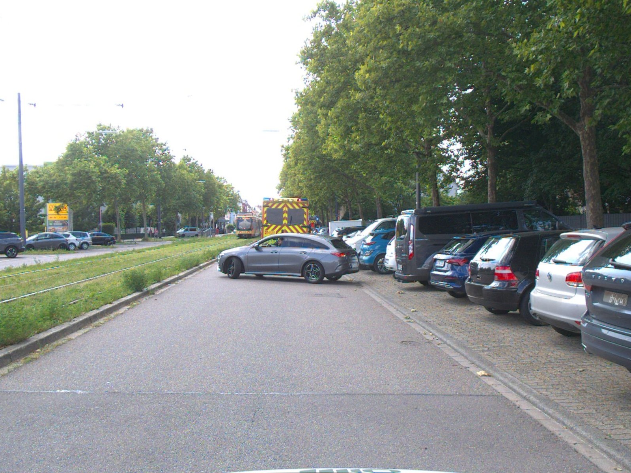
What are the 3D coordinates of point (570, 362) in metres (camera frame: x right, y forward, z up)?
(2.94, 7.35, -1.39)

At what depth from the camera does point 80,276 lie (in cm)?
1952

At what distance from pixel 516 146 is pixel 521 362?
30.1 metres

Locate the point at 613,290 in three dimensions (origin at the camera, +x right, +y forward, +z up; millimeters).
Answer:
(2659, 5679, -461)

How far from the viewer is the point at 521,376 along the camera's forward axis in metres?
6.83

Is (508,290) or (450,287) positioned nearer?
(508,290)

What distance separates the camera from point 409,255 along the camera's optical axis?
16.3 metres

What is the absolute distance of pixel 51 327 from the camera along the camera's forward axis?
29.4 ft

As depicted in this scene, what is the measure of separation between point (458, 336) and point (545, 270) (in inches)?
62.3

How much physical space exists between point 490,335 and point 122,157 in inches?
2659

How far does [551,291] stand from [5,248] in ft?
126

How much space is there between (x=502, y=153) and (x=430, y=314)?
2425cm

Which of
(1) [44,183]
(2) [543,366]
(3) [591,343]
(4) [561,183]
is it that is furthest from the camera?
(1) [44,183]

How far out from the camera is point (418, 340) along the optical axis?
30.5 ft

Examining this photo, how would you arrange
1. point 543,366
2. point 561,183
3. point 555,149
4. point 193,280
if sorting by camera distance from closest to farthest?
point 543,366 < point 193,280 < point 555,149 < point 561,183

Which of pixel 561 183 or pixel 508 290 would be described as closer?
pixel 508 290

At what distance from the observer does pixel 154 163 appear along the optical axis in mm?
78022

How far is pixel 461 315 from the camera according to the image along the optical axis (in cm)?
1146

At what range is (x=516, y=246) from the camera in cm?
1026

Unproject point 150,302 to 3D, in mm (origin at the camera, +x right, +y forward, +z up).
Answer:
(-3447, 13268, -1300)

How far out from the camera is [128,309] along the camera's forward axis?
1213 cm

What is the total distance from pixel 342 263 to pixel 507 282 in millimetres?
9059

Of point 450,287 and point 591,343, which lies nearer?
point 591,343
